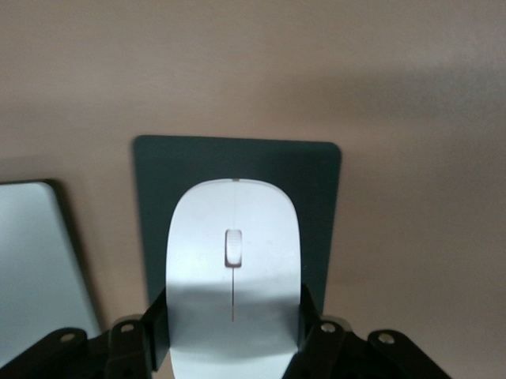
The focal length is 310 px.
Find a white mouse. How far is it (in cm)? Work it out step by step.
Pixel: (232, 272)
Edges: (166, 279), (300, 279)
Size in the image = 300 - 166 = 134 px
Real size ≈ 5.5 cm
Distance = focal length * real size / size in the image = 310 * 5.5 / 134 = 12.7 cm
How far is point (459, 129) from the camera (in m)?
0.221
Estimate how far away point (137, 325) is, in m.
0.114
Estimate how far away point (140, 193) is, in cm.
25.3
